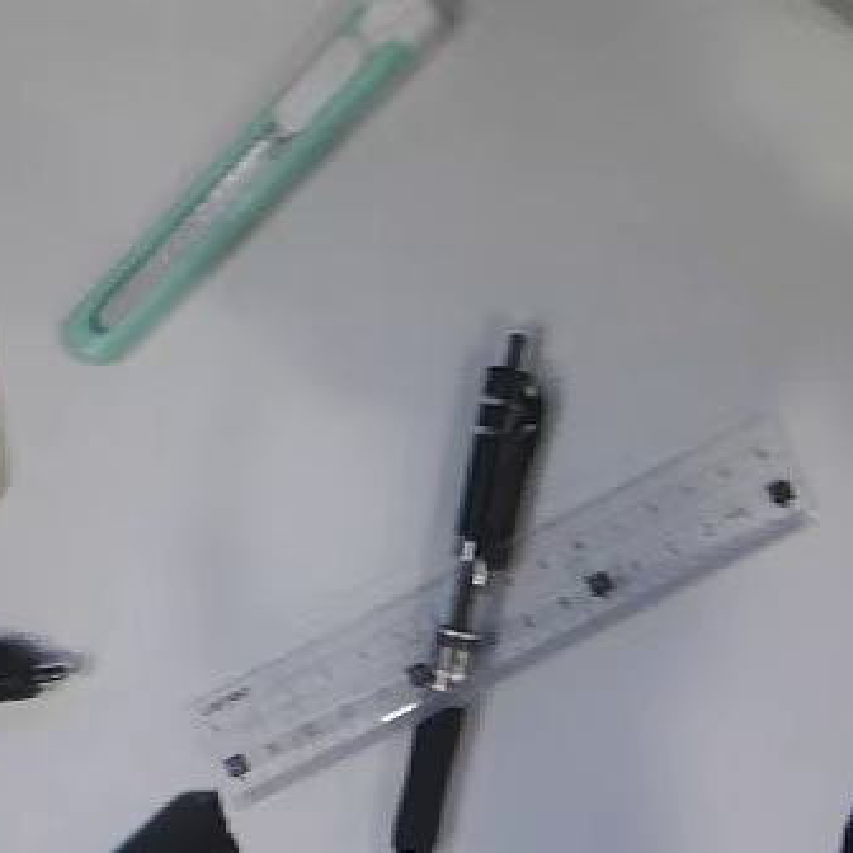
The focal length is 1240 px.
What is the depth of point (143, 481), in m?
0.326
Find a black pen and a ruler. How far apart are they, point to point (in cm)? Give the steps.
Black pen: at (511, 407), depth ≈ 30.2 cm
Ruler: at (729, 496), depth ≈ 30.4 cm
Difference across the image ≈ 5.7 cm
Depth difference = 30.4 - 30.2 = 0.2 cm
Straight-line distance = sqrt(difference across the image^2 + depth difference^2) = sqrt(5.7^2 + 0.2^2) = 5.7 cm
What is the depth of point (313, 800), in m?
0.323
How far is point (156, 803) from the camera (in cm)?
32.9
